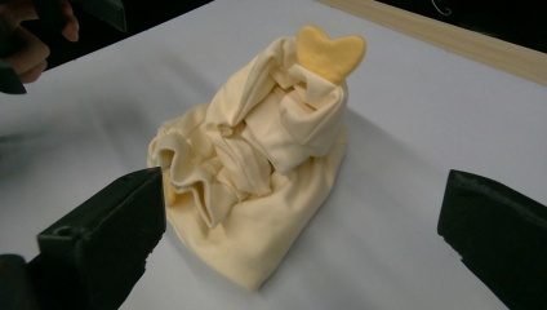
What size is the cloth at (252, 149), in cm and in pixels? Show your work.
Real span ≈ 17.0 cm
Edges: (185, 244), (332, 38)
Span in the image = √((332 - 185)² + (244 - 38)²) = 253 px
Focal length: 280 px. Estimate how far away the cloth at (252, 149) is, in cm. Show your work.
Depth = focal length × real span / span in the image = 280 × 17.0 / 253 = 18.8 cm
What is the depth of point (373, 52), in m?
0.353
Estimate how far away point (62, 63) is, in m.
0.452
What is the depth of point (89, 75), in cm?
41.7
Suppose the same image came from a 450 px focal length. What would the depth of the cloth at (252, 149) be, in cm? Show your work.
Depth = focal length × real span / span in the image = 450 × 17.0 / 253 = 30.2 cm
